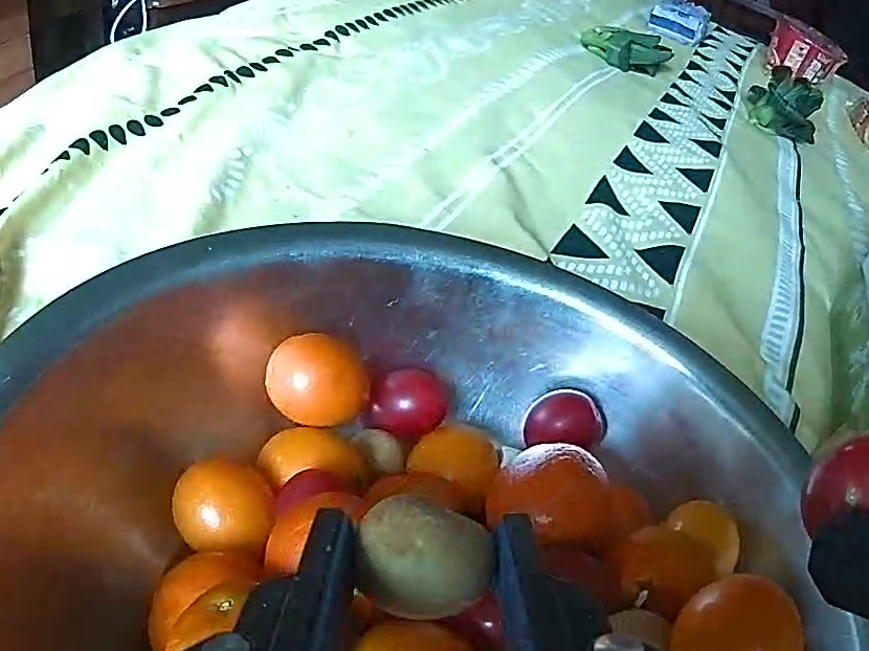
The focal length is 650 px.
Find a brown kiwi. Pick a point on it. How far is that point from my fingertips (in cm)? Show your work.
Where the fingertips would meet: at (429, 534), depth ≈ 13.1 cm
Brown kiwi: at (423, 556), depth ≈ 10.9 cm
Forward = object depth − fingertip depth = 10.9 − 13.1 = -2.2 cm
Right of the fingertips ≈ -0.1 cm
Down from the fingertips ≈ -0.2 cm
Straight-line distance = √(forward² + right² + down²) = √((-2.2)² + (-0.1)² + (-0.2)²) = 2.2 cm
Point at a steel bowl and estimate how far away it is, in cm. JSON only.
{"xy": [98, 404], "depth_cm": 17.9}
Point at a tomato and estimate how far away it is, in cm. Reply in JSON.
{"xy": [863, 483], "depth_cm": 9.6}
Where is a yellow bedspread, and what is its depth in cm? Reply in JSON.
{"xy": [433, 121], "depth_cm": 48.0}
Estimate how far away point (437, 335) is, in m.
0.258
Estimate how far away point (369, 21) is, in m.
0.620
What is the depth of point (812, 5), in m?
1.321
